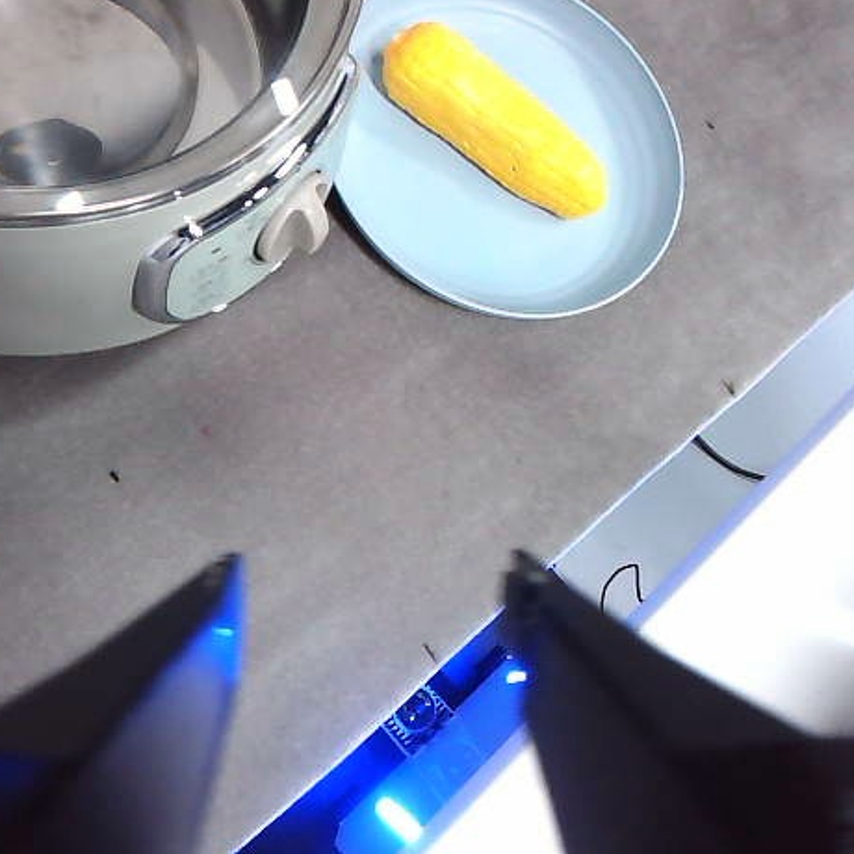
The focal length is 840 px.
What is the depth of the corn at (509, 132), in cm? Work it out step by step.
Physical size ≈ 13.5 cm
Opposite edges: (392, 39), (601, 206)
Size in the image = √((601 − 392)² + (206 − 39)²) = 268 px
Distance from the camera = focal length × physical size / size in the image = 840 × 13.5 / 268 = 42.3 cm
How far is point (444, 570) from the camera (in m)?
0.386
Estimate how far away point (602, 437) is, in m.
0.423
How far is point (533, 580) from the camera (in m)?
0.118
